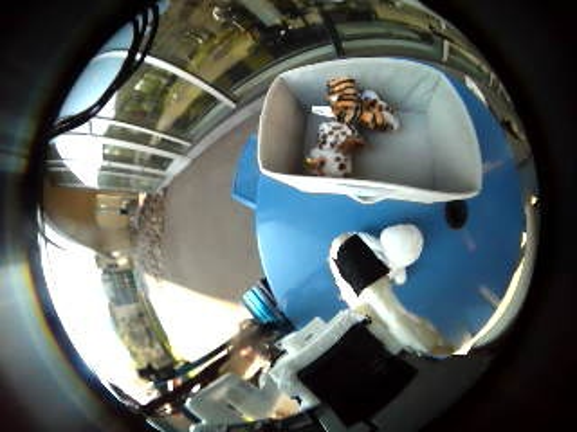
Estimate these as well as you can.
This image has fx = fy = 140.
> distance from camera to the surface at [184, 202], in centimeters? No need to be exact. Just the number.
222
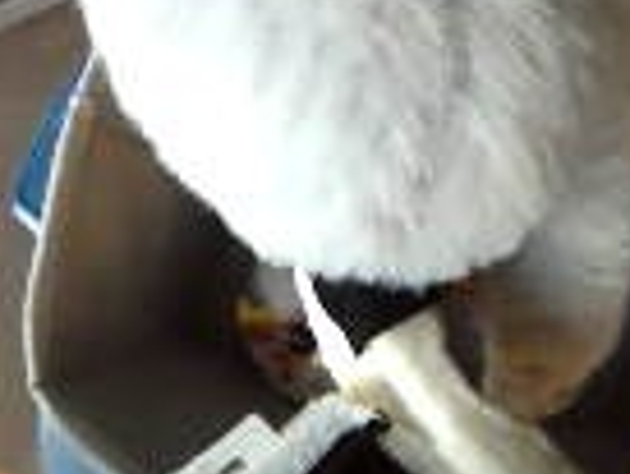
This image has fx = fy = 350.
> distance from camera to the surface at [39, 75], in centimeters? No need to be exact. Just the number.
113
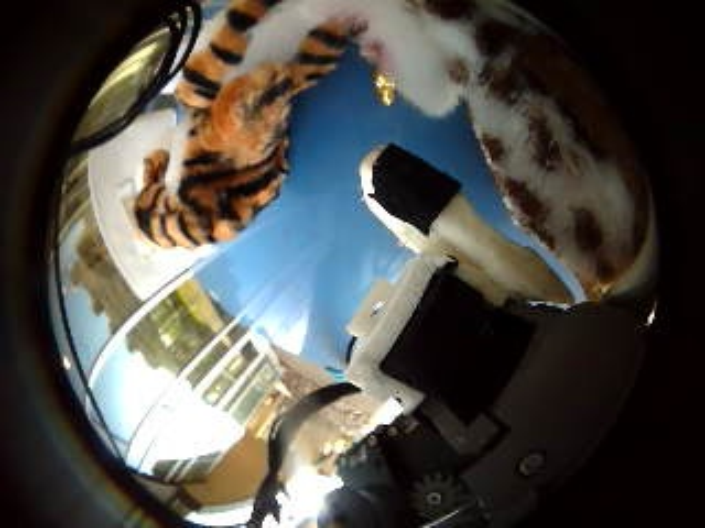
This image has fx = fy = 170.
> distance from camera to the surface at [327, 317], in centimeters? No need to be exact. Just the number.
18
